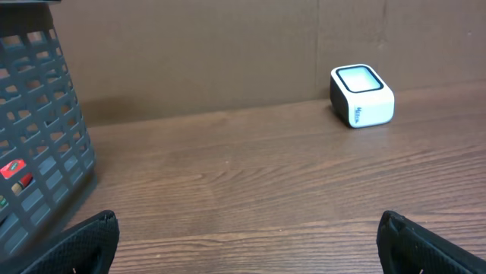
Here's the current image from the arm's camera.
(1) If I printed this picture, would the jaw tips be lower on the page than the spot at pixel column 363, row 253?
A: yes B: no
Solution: B: no
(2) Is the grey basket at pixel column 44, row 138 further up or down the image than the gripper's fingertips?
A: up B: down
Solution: A: up
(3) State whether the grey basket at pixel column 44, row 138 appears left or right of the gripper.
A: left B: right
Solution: A: left
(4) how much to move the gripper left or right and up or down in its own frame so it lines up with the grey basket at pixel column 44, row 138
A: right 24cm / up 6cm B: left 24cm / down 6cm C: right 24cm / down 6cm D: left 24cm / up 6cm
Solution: B: left 24cm / down 6cm
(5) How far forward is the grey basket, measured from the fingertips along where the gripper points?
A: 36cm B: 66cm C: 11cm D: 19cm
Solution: D: 19cm
